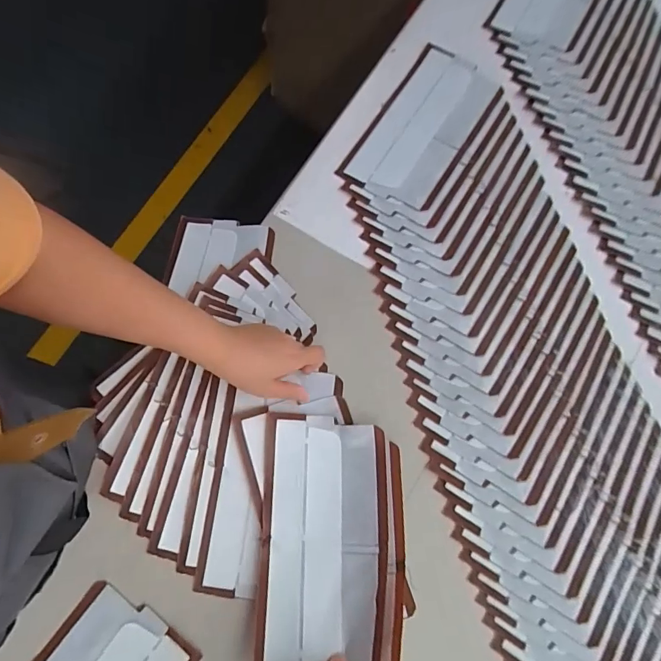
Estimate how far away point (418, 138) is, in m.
0.569
